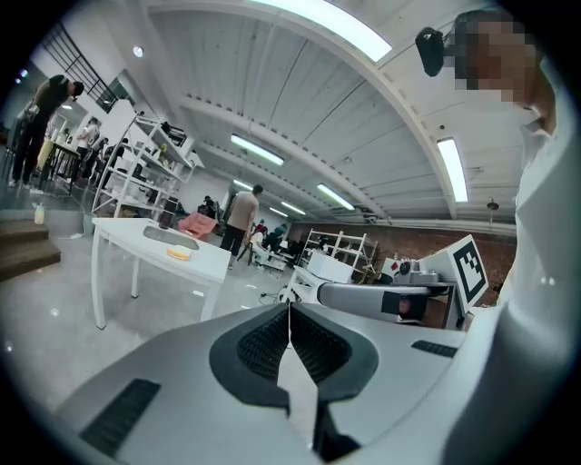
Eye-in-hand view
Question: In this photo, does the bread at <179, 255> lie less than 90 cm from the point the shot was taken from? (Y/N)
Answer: Y.

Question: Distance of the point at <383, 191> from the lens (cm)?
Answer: 272

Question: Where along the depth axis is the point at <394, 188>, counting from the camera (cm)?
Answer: 243

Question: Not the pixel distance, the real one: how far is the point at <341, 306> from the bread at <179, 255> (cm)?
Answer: 75

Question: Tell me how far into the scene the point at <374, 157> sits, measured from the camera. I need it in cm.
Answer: 198

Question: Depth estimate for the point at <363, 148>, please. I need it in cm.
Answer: 190

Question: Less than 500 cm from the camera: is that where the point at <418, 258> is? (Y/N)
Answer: Y.

